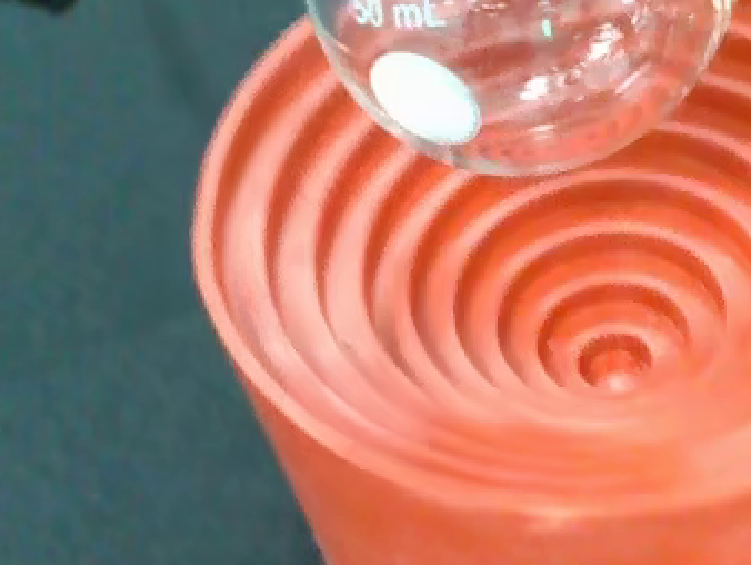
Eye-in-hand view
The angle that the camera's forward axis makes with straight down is 43 degrees.
